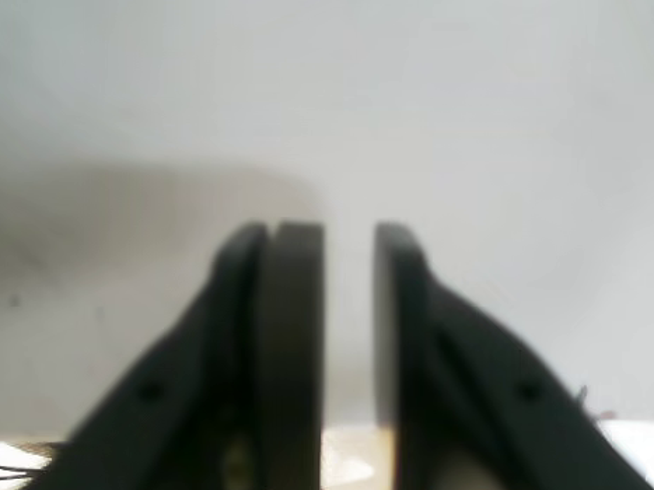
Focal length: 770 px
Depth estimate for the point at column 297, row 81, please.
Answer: 0.127 m
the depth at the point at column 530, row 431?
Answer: 0.074 m
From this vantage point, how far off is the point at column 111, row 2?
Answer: 0.118 m
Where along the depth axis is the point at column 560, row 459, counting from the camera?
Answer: 0.070 m
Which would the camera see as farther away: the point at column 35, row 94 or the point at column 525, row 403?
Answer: the point at column 35, row 94
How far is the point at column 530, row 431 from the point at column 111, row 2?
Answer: 0.087 m
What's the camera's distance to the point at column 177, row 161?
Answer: 0.128 m
